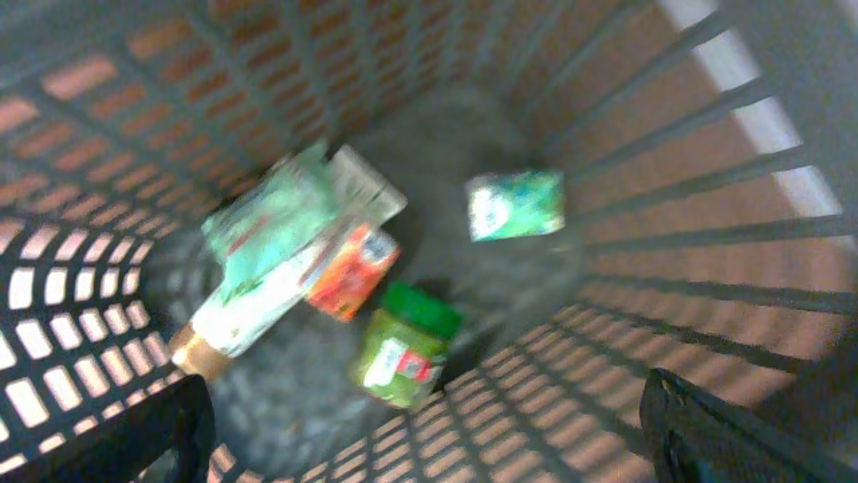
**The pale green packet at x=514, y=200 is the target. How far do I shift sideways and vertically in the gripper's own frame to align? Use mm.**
right 72 mm; down 59 mm

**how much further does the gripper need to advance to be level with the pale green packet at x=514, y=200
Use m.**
~0.277 m

